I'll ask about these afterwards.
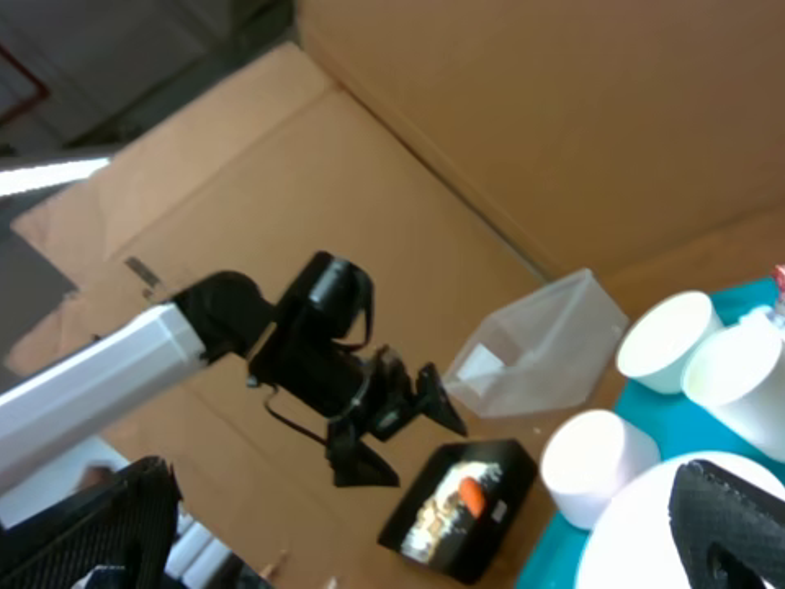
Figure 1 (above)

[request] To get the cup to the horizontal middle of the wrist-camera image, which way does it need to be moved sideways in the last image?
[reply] left
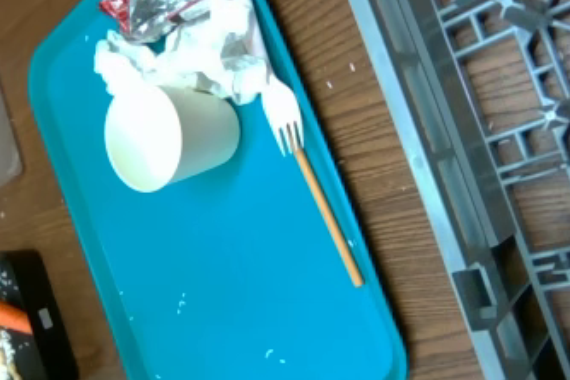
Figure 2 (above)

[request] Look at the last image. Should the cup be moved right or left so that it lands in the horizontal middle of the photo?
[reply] right
